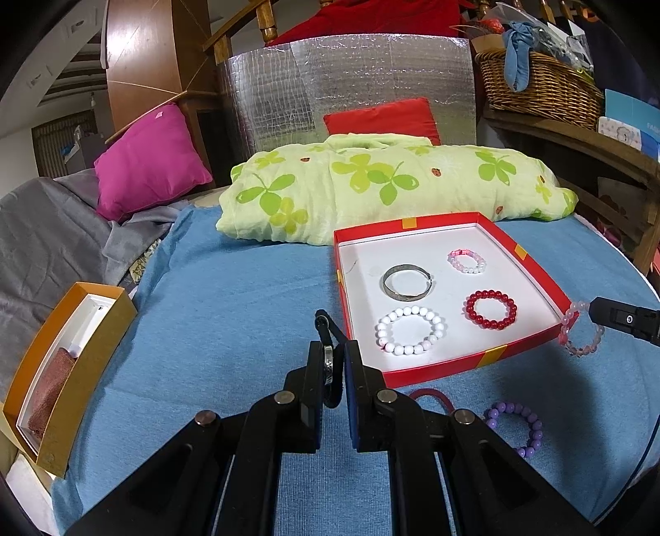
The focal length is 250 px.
Query: Depth difference? the point at (x=461, y=97) vs. the green clover-print quilt at pixel (x=392, y=185).
A. 14 centimeters
B. 29 centimeters
C. 6 centimeters
D. 63 centimeters
Result: B. 29 centimeters
Query: Find the distance between the red tray at pixel (x=446, y=370) and the camera.
A. 19 centimeters
B. 14 centimeters
C. 10 centimeters
D. 7 centimeters
Result: A. 19 centimeters
Query: Am I right that the point at (x=402, y=170) is closer to the camera than the point at (x=353, y=301), or not?
A. No
B. Yes
Result: A. No
Query: What's the camera's distance to the point at (x=513, y=314)?
A. 43 centimeters
B. 23 centimeters
Result: B. 23 centimeters
Query: distance camera the point at (x=524, y=222)
A. 40 centimeters
B. 95 centimeters
C. 26 centimeters
D. 62 centimeters
Result: A. 40 centimeters
Query: Tell me the distance from the viewpoint to the point at (x=384, y=475).
A. 9 centimeters
B. 24 centimeters
C. 15 centimeters
D. 6 centimeters
Result: C. 15 centimeters
